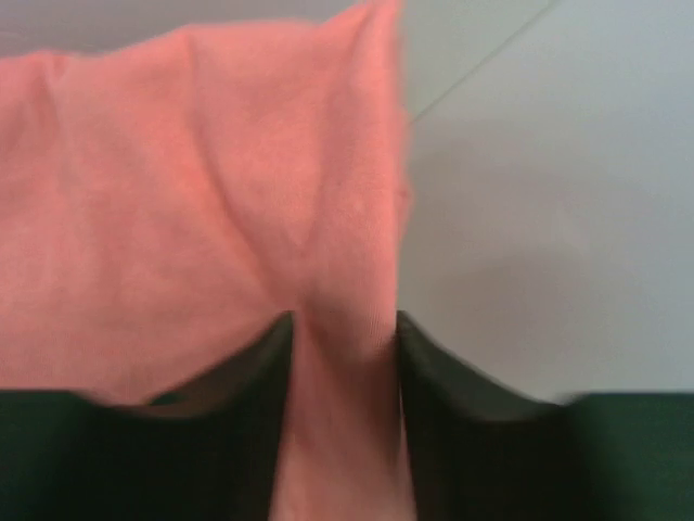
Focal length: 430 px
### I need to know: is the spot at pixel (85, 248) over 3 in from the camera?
Yes

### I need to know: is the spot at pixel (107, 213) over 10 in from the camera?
No

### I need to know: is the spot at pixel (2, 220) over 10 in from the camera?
No

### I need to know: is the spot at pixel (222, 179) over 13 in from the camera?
No

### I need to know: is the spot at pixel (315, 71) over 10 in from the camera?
No

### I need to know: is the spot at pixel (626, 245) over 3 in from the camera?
Yes

